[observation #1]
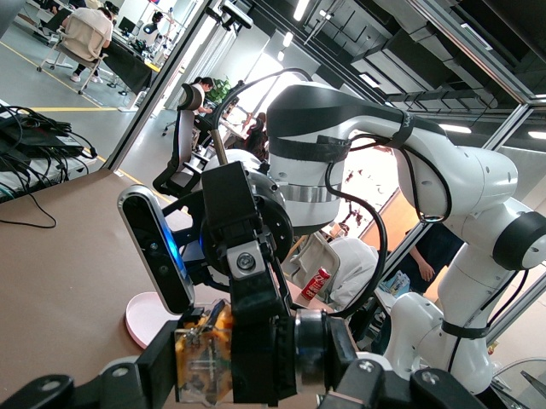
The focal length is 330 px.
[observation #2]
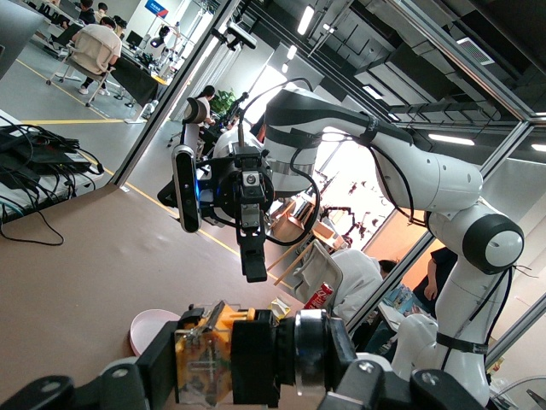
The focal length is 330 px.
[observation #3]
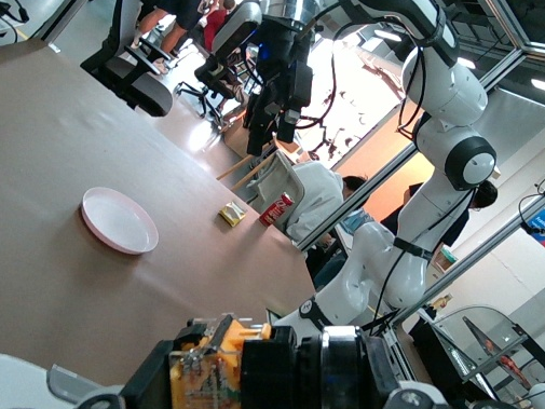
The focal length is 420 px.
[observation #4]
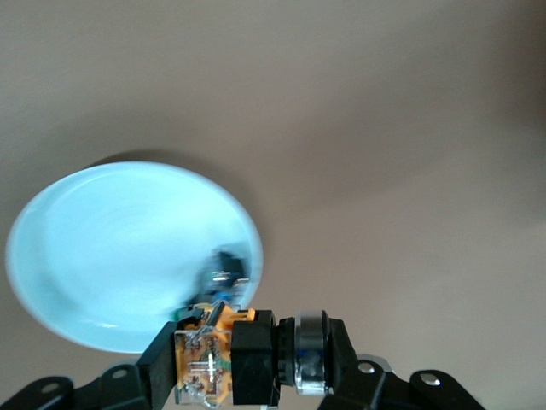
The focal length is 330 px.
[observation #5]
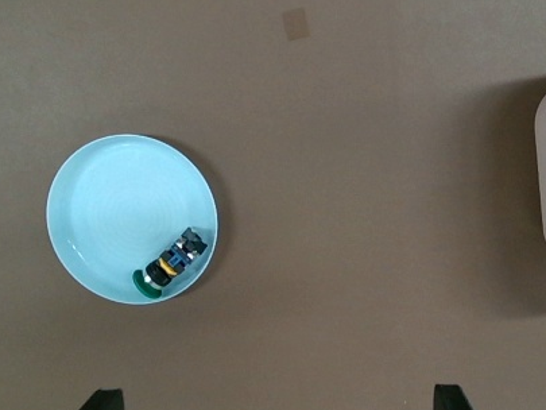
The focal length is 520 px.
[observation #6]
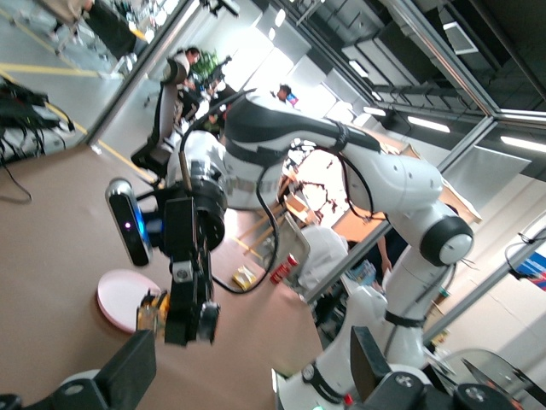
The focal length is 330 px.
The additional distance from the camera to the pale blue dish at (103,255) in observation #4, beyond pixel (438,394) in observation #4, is 17.5cm.
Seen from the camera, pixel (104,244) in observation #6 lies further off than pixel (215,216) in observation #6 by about 45.7cm.
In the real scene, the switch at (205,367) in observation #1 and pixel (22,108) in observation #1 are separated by 131.8cm, point to point.
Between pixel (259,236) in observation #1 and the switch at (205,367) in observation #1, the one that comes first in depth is the switch at (205,367) in observation #1.
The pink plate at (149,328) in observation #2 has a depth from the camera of 78.8cm.
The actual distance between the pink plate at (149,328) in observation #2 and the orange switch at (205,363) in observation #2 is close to 74.4cm.
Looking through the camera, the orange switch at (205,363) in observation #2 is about 13.4cm away.
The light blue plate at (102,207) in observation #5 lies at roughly 58.7cm from the camera.
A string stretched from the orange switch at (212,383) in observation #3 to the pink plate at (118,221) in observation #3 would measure 89.1cm.
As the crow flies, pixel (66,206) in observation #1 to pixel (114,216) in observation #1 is 14.6cm.
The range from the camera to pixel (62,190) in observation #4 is 23.2cm.
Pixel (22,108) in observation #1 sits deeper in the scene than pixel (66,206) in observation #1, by 14.5cm.
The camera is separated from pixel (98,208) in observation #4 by 25.1cm.
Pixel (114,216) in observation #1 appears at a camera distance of 106.1cm.
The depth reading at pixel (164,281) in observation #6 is 99.4cm.
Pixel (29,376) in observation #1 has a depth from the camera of 51.6cm.
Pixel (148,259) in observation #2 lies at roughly 105.3cm from the camera.
